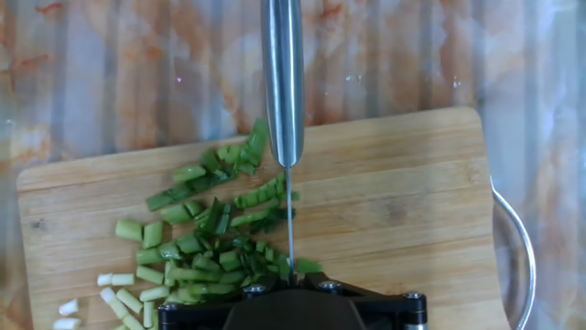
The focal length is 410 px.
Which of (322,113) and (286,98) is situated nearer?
(286,98)

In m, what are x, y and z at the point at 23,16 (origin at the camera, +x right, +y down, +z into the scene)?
(-0.214, -0.120, 0.323)

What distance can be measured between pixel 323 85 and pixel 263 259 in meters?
0.138

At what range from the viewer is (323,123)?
31.7 centimetres

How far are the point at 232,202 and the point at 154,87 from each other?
0.359 ft

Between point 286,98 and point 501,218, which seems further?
point 501,218

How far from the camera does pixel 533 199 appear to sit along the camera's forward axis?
1.028 ft

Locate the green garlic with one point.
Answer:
[209, 237]

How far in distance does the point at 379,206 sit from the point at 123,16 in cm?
24.4

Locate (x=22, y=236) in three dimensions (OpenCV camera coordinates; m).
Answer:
(-0.198, 0.047, 0.299)

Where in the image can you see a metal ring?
(518, 240)

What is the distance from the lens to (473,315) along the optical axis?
296 millimetres

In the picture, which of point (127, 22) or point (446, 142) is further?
point (127, 22)

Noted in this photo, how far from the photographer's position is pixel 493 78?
1.040ft

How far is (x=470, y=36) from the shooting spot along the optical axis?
0.319 m

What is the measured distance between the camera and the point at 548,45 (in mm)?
318

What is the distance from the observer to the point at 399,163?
29.9cm

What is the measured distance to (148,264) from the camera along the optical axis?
0.295 m

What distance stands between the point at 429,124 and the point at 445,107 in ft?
0.092

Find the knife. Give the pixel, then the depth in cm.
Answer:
[284,82], 16.2 cm

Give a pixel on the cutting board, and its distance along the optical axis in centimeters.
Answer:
(393,203), 29.8 centimeters
